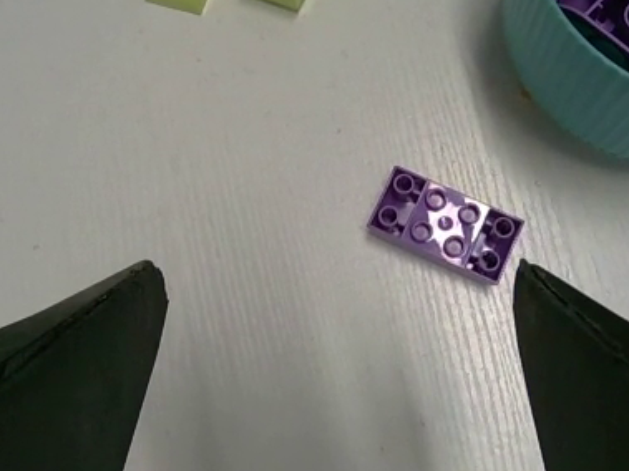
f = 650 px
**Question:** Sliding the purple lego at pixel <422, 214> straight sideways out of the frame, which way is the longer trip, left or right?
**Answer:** left

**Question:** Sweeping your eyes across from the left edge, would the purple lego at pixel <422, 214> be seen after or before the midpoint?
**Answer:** after

